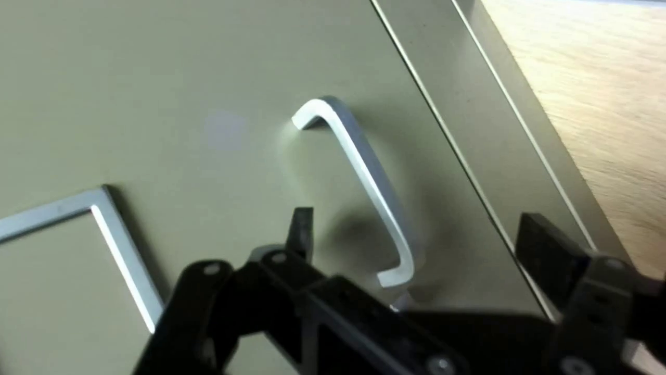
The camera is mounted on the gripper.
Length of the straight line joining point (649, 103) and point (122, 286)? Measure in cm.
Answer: 32.9 cm
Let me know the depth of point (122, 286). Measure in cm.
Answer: 13.5 cm
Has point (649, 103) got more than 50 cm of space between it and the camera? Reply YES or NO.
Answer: NO
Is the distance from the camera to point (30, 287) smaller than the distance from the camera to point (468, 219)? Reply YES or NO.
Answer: YES
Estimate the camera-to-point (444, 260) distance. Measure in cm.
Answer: 21.2 cm
